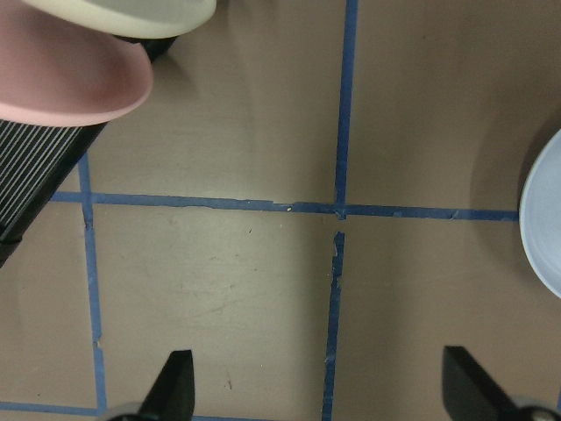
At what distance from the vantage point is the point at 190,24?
264 mm

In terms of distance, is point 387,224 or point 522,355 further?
point 522,355

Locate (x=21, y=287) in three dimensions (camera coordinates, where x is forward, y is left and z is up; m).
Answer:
(0.408, 0.263, -0.076)

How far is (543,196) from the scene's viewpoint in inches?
14.27

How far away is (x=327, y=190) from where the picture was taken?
37.5cm

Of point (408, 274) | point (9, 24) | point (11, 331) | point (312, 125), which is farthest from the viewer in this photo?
point (11, 331)

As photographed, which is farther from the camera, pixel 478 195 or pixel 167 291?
pixel 167 291

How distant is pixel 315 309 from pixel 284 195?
118 mm

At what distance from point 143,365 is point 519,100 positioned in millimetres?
440

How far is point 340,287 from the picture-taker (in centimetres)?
39.6

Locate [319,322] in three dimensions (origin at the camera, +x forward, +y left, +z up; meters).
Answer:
(0.405, -0.037, -0.110)

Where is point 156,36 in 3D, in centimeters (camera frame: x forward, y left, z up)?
(24.7, 7.7, 10.7)

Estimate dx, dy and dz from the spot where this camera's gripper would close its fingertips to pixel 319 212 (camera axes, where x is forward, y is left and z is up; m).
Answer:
(0.219, -0.022, 0.057)

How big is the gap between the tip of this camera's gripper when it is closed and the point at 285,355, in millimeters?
270

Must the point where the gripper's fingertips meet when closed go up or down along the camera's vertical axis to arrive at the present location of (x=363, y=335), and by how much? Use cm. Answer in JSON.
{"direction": "down", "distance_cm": 6.6}

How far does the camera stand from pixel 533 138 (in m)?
0.357

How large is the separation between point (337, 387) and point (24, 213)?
35.0cm

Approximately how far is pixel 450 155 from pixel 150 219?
11.15 inches

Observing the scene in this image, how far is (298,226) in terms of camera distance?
0.383 m

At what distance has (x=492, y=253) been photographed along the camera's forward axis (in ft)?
1.255

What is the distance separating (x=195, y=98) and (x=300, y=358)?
27.3 cm

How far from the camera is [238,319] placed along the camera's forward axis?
408 mm

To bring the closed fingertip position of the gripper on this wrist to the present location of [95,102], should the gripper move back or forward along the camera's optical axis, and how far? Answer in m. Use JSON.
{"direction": "forward", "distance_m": 0.099}

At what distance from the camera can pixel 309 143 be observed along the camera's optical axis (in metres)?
0.366

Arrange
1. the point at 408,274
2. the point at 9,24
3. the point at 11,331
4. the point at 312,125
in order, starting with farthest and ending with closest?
1. the point at 11,331
2. the point at 408,274
3. the point at 312,125
4. the point at 9,24

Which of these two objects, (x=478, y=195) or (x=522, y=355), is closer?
(x=478, y=195)

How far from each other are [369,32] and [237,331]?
0.305 meters
